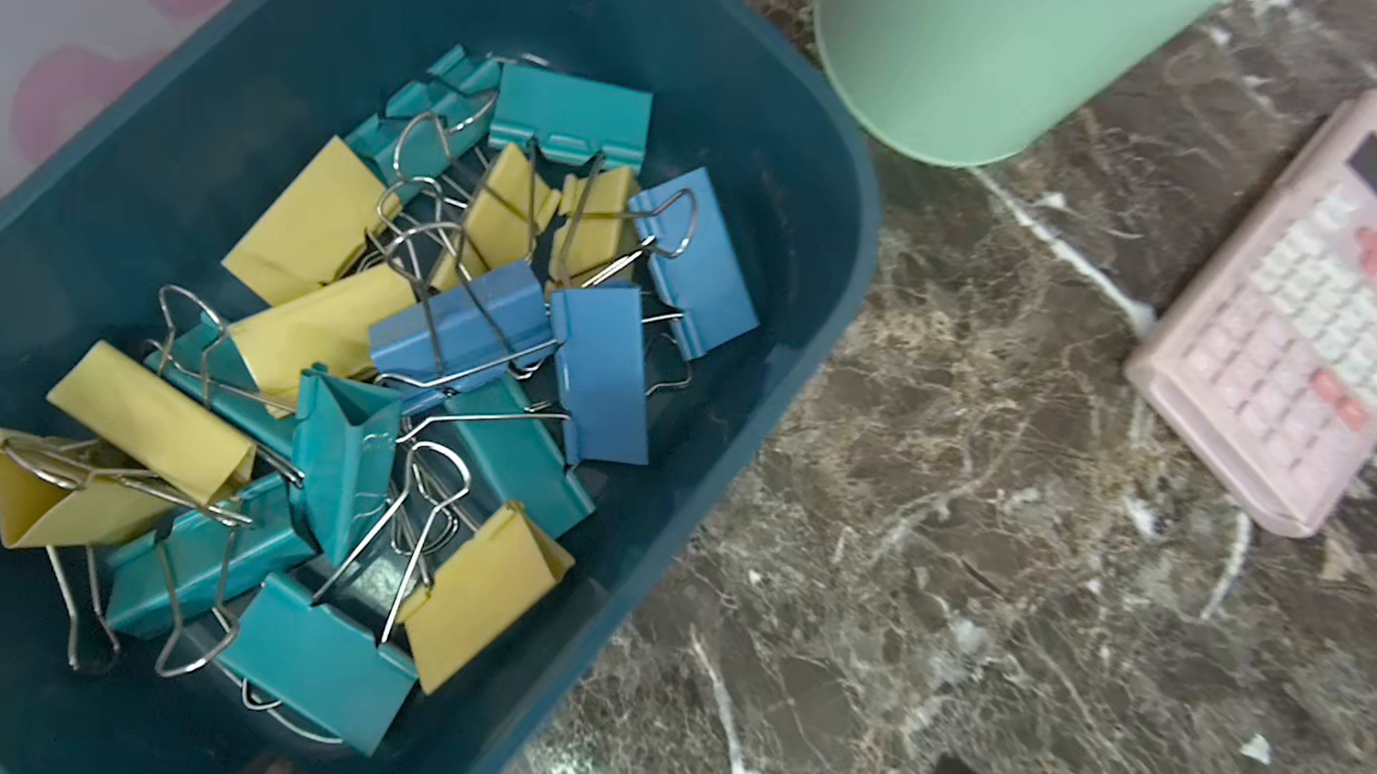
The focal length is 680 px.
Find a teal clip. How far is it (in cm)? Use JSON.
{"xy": [270, 547], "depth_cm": 19.2}
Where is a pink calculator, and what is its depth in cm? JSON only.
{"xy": [1289, 354], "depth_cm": 24.2}
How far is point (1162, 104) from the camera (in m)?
0.274
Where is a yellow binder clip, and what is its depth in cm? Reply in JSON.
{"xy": [298, 249], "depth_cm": 20.8}
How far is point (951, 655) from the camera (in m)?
0.229
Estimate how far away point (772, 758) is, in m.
0.217
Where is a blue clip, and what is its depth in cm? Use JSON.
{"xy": [579, 116], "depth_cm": 22.7}
